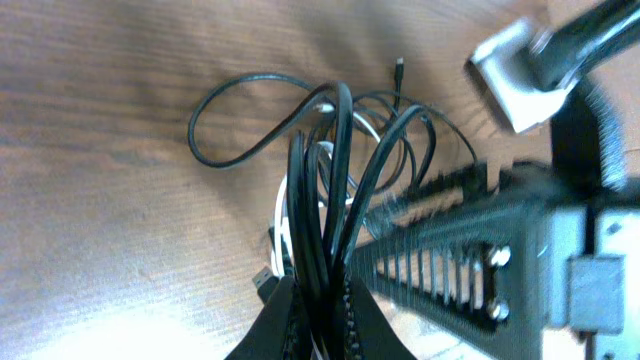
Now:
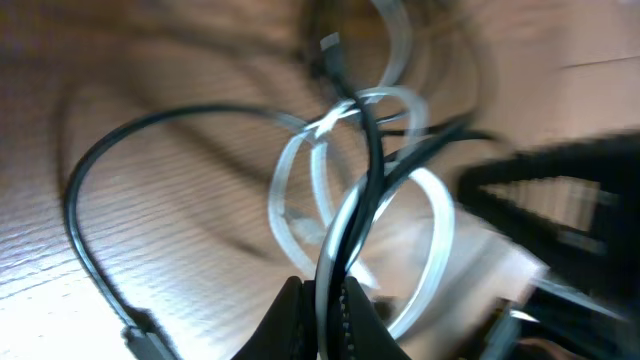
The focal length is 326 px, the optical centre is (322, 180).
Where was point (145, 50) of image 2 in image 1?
[219, 158]
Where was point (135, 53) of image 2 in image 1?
[214, 160]
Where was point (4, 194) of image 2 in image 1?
[139, 234]
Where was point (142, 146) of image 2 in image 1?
[211, 213]
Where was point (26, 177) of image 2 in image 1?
[150, 226]
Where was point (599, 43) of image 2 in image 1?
hidden
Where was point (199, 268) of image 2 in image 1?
[237, 298]
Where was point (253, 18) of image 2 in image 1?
[283, 137]
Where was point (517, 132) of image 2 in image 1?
hidden
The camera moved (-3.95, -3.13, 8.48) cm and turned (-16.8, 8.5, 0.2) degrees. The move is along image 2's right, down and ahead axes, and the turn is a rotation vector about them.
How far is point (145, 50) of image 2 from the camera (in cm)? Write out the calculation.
In image 1: (219, 158)
Lens distortion: small
Without the rotation = (219, 158) rotated by (16.8, -8.5, -0.2) degrees = (153, 53)
Parallax in x = 153 - 145 = 8 px, too small to triangulate
Depth ~ 15.2 cm
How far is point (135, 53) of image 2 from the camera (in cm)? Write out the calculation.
In image 1: (214, 160)
Lens distortion: small
Without the rotation = (214, 160) rotated by (16.8, -8.5, -0.2) degrees = (147, 55)
Parallax in x = 147 - 135 = 12 px
Pixels from centre = 147 - 322 = -175 px
Depth = (focal length * move right - pixels from centre * move ahead) / parallax = (326 * (-3.95) - (-175) * 8.48) / 12 = (-1287.7 - (-1484)) / 12 = 196.3 / 12 = 16.4 cm
